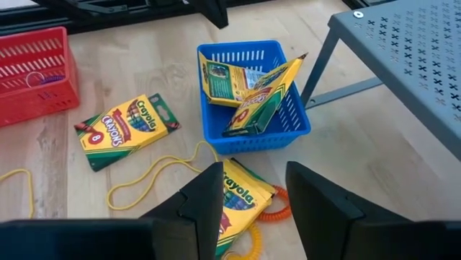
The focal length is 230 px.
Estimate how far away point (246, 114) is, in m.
0.248
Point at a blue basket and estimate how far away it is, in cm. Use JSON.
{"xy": [255, 55], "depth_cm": 33.2}
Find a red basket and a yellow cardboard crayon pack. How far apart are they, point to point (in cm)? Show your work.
Red basket: pixel (37, 61), depth ~ 33.9 cm
Yellow cardboard crayon pack: pixel (120, 130), depth ~ 29.3 cm
Offset across the image ~ 17.7 cm
Depth offset = 33.9 - 29.3 = 4.6 cm
Straight-line distance = sqrt(offset across the image**2 + depth offset**2) = sqrt(17.7**2 + 4.6**2) = 18.3 cm
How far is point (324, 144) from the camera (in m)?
0.306
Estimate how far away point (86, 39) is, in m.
0.398
